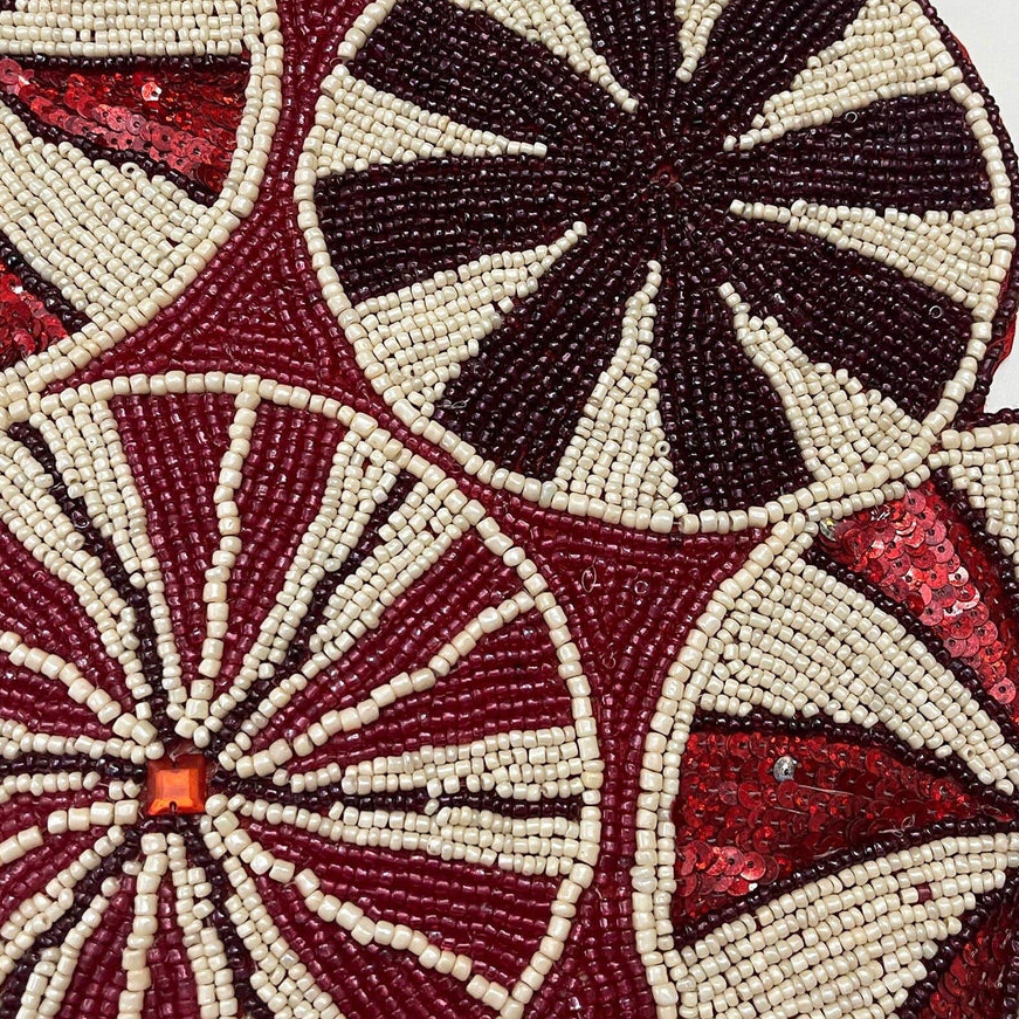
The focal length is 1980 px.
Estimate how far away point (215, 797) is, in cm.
25.2
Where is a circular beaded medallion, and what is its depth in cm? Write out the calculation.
Position in the image: (667, 231)
Edge pixels: (302, 208), (1014, 247)
Span in pixels = sqrt((1014 - 302)^2 + (247 - 208)^2) = 713 px
Real span ≈ 10.0 cm
Distance = focal length * real span / span in pixels = 1980 * 10.0 / 713 = 27.8 cm
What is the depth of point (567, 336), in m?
0.272
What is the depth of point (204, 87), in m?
0.281
